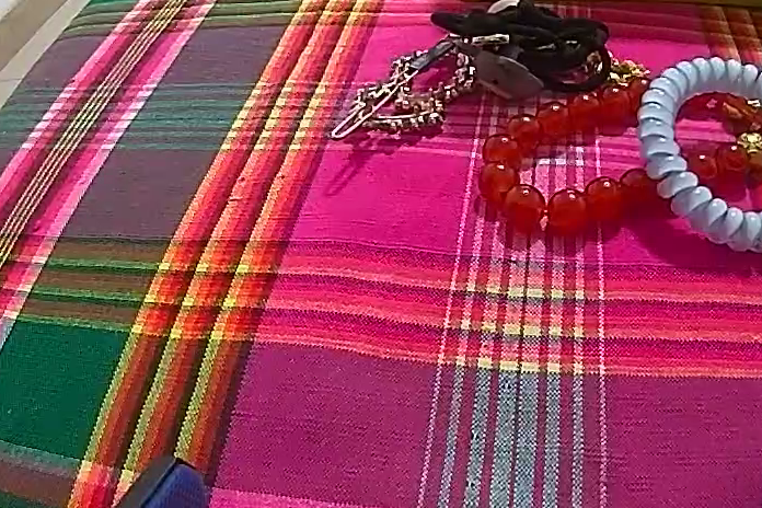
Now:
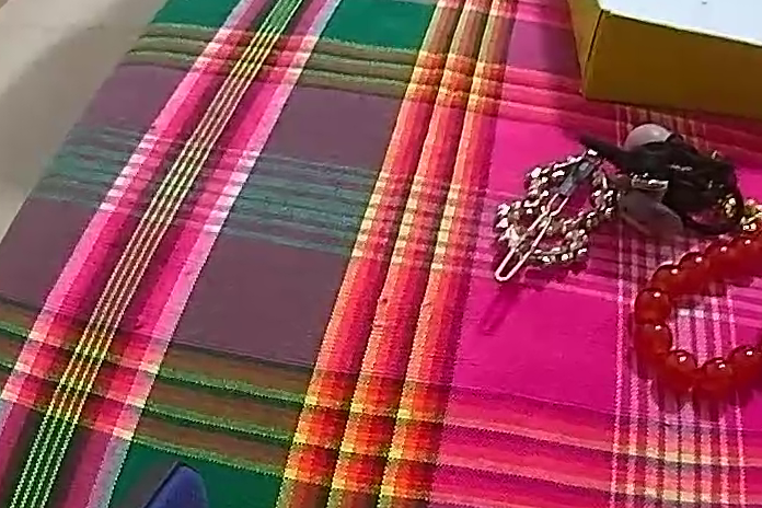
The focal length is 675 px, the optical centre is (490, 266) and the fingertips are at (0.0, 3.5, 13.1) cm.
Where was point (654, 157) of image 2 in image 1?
[501, 18]
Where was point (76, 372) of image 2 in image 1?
out of view
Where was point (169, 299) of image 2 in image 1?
[63, 204]
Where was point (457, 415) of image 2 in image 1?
[292, 265]
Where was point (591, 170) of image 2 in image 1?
[453, 50]
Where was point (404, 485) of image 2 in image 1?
[233, 329]
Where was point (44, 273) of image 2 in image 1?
out of view
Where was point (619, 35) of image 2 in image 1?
out of view
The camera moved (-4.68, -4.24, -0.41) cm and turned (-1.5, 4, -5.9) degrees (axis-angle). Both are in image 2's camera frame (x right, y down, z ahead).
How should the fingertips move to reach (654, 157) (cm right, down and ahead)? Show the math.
Match in image 1: (501, 18)
Lens distortion: small
Corrected for the turn = (501, 18) rotated by (1.5, -4, 5.9) degrees = (480, -2)
Disparity in x = 480 - 654 = -174 px
Pixels from centre = 480 - 490 = -10 px
Depth = (focal length * move right - pixels from centre * move ahead) / disparity = (675 * (-4.68) - (-10) * (-0.41)) / (-174) = (-3159 - 4.1) / (-174) = -3163.1 / (-174) = 18.2 cm
Right of the camera: about 4.6 cm
Down from the camera: about -3.0 cm
From the fingertips = (right, down, depth) - fingertips = (4.6, -3.0, 18.2) - (0.0, 3.5, 13.1) = (4.6, -6.5, 5.1) cm
Would closing now pinch that exact spot? no
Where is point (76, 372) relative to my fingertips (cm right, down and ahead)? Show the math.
Match in image 1: out of view, so can't triangulate
Depth by eye: about 13.9 cm
Right of the camera: about -10.0 cm
Down from the camera: about 2.6 cm
From the fingertips = (right, down, depth) - fingertips = (-10.0, 2.6, 13.9) - (0.0, 3.5, 13.1) = (-10.0, -0.9, 0.8) cm
Would closing now pinch that exact spot? no
